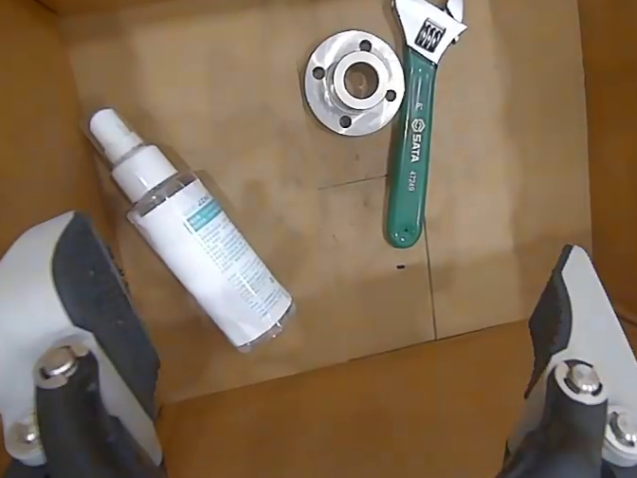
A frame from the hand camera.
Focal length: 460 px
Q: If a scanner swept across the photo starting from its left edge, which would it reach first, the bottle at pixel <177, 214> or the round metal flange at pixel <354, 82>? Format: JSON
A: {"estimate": "the bottle"}
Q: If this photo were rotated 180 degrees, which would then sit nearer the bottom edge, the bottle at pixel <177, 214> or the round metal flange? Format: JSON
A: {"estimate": "the round metal flange"}
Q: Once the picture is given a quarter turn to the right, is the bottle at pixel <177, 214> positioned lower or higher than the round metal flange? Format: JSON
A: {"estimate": "higher"}
